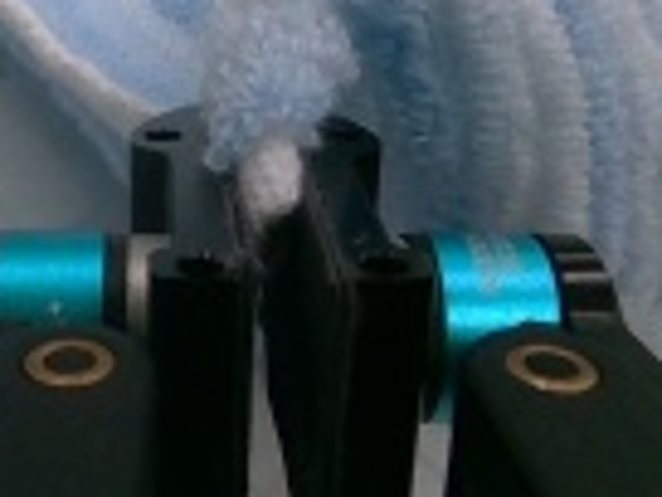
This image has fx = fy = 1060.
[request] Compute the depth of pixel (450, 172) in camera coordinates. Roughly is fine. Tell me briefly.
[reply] Along the camera's viewing axis, pixel (450, 172) is 4 in out.
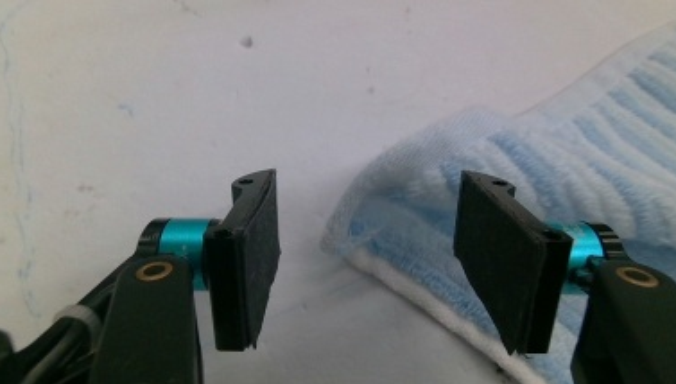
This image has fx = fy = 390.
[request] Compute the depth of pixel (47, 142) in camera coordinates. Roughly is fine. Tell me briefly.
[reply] Along the camera's viewing axis, pixel (47, 142) is 5 in out.
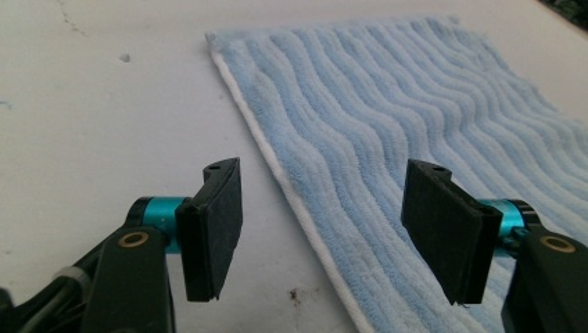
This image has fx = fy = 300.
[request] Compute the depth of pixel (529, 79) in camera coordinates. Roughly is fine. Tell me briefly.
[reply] Along the camera's viewing axis, pixel (529, 79) is 11 in out.
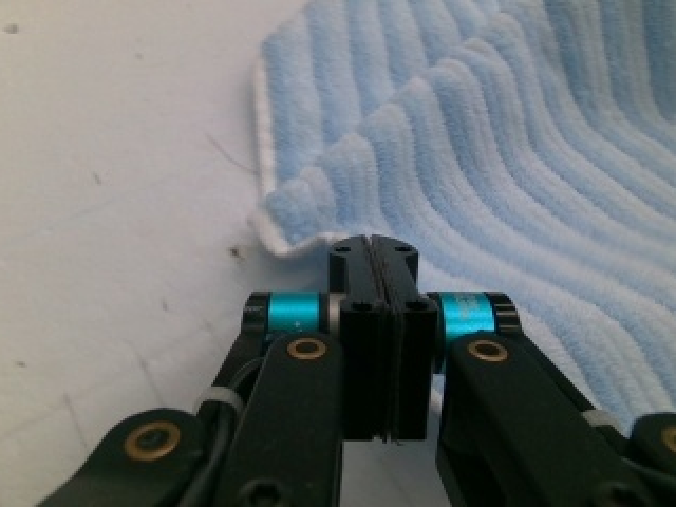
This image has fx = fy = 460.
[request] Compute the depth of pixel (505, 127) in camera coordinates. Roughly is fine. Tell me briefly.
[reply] Along the camera's viewing axis, pixel (505, 127) is 7 in out.
